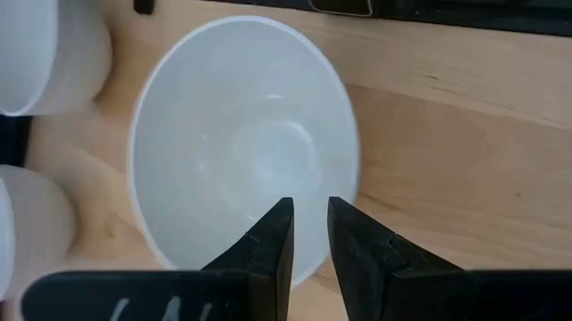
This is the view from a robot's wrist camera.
Query: Estimate the camera's range to the point at (286, 282). No need to be exact.
Result: 8 centimetres.
Query: What distance separates the point at (4, 116) from the camera? No need to be exact.
Result: 40 centimetres.
Query: Which one is more distant from the lens: the point at (547, 50) or the point at (33, 54)?
Result: The point at (33, 54).
Query: Could you figure out which of the point at (370, 151) and the point at (54, 15) is farther away?
Result: The point at (54, 15).
Query: What's the straight distance from the point at (33, 54) over to the point at (4, 116)? No need to be exact.
Result: 15 centimetres.
Query: Depth reading at the point at (168, 265)? No need to be exact.
Result: 17 centimetres.
